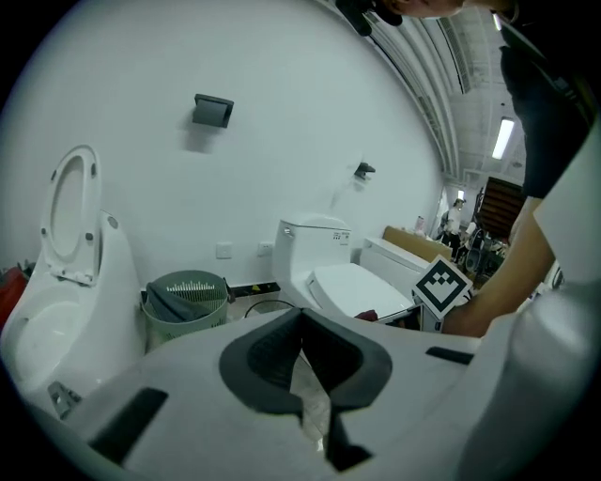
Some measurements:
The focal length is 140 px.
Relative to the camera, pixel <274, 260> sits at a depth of 72cm.
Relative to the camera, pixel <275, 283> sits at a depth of 104cm.
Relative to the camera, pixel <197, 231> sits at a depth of 66cm.
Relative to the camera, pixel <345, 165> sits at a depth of 99cm.
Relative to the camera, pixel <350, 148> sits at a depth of 96cm.
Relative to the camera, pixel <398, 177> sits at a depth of 145cm.
